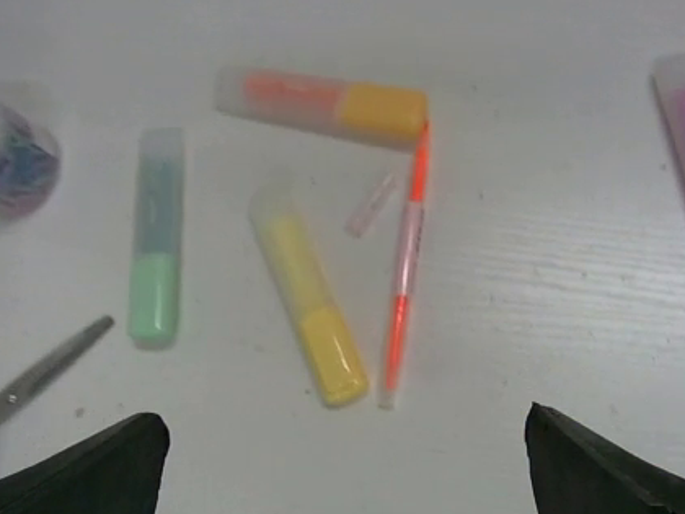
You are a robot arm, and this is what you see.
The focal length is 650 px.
Suppose the image is mirrored top-to-bottom; is the yellow marker located at x=318, y=320 then positioned lower in it than the green marker located at x=162, y=155?
(A) no
(B) yes
Answer: A
Which way should the camera pan to push the green marker located at x=162, y=155 further from the centre of the view, left or right?
(A) left
(B) right
Answer: B
Suppose something hits the green marker located at x=162, y=155 on the side opposite the orange marker located at x=413, y=221. Does the green marker located at x=162, y=155 move right or left in the image?
(A) left
(B) right
Answer: B
